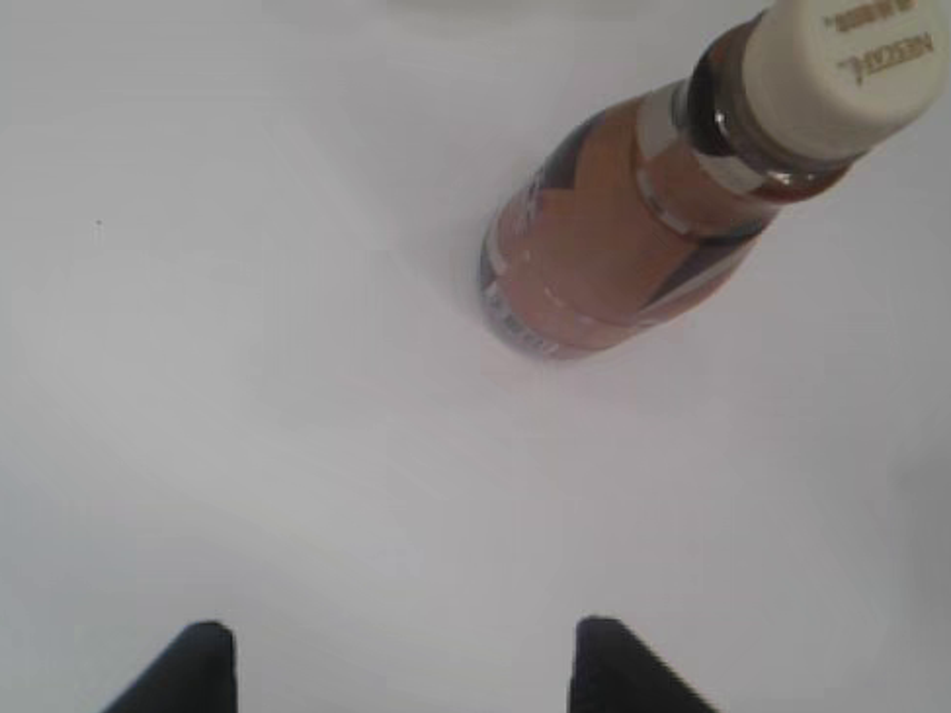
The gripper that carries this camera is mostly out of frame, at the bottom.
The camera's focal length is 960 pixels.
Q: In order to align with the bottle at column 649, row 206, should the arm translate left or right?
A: Right.
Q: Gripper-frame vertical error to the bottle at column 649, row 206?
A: 4.4 centimeters up.
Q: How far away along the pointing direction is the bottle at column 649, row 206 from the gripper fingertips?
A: 11.7 centimeters.
